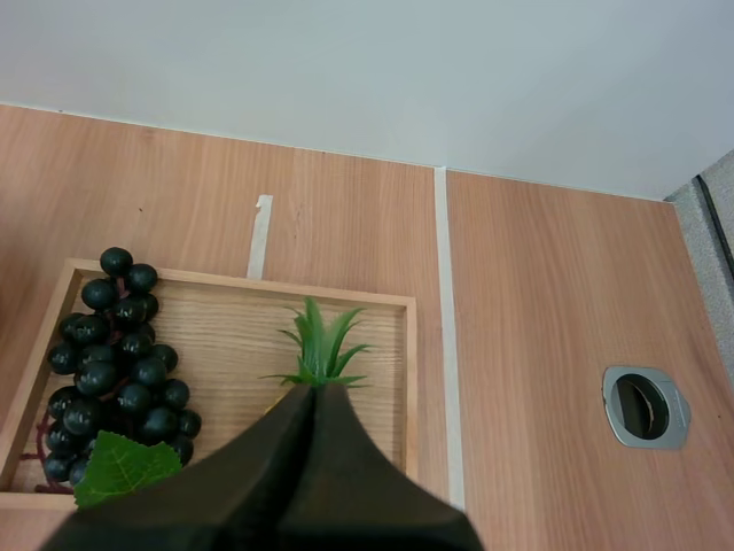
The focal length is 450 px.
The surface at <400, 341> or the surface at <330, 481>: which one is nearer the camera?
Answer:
surface at <330, 481>
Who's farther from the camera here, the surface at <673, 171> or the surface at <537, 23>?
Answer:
surface at <673, 171>
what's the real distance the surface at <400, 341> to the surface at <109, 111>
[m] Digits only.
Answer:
0.327
